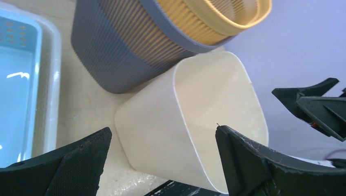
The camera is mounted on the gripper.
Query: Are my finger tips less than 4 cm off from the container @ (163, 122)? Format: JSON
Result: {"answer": false}
